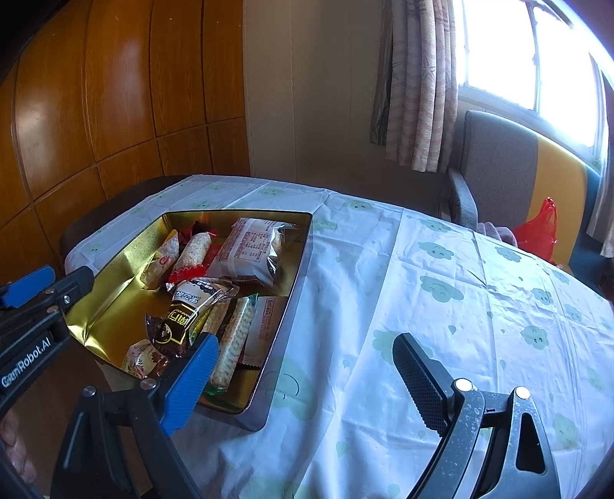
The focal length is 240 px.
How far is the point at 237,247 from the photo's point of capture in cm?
26.7

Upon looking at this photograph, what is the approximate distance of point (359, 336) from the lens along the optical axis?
23.0cm

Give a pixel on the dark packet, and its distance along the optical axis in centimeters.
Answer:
[184,314], 19.4 centimeters

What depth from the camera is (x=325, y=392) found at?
0.597 feet

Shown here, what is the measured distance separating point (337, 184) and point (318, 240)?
48.83 inches

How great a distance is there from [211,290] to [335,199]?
0.360 meters

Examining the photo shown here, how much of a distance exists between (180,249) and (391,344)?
0.311 m

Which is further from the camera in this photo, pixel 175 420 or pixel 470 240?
pixel 470 240

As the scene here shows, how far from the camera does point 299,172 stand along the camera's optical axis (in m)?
1.571

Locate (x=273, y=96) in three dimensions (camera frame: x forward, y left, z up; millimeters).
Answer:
(1300, 215, 1183)

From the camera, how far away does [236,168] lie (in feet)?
5.339

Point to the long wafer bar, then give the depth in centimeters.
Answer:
[234,341], 18.7 centimeters

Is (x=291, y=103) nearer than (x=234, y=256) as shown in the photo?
No

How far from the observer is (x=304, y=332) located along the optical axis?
235 millimetres

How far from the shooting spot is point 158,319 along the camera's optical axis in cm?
18.8

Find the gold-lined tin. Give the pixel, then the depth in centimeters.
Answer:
[115,291], 26.8 centimeters

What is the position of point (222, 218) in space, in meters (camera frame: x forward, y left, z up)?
(0.358, 0.132, 0.080)

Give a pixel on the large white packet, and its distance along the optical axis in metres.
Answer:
(248, 249), 0.263 metres

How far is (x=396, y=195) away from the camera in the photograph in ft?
4.323

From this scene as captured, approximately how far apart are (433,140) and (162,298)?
1134 mm

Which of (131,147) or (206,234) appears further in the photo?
(131,147)
